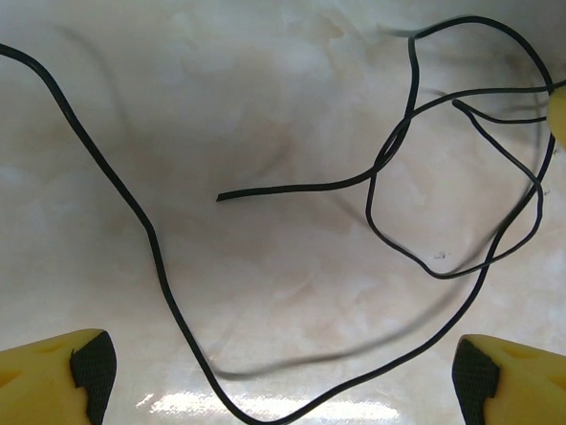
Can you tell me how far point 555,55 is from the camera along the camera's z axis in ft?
0.620

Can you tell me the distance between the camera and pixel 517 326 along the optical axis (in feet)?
0.598

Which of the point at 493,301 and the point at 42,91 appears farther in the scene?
the point at 493,301

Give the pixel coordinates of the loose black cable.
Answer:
(152,233)

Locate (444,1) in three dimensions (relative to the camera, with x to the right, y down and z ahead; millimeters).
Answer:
(74, -96, 171)

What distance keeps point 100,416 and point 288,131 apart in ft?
0.368

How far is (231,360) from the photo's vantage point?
0.475ft

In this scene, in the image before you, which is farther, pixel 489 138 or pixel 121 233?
pixel 489 138

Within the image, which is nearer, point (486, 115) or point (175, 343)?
point (175, 343)

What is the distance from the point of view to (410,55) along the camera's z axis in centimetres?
16.6

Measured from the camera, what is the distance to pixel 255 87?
148mm

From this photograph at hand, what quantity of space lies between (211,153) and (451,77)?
0.116m

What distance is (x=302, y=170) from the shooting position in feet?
0.501

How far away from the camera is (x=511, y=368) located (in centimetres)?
7.3

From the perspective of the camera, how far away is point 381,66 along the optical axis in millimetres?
163

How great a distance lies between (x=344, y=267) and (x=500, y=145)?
99 millimetres

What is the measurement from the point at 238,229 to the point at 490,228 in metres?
0.120

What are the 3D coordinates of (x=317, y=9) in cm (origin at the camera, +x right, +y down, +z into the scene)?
(1.4, -8.4, 15.5)
